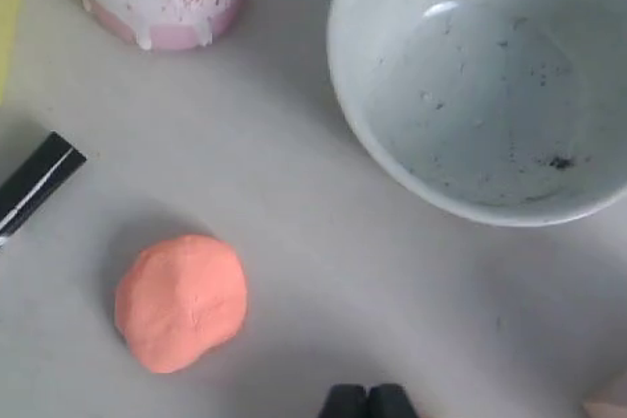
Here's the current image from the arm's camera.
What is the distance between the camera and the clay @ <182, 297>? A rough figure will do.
24 cm
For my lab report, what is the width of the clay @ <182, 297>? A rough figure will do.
5 cm
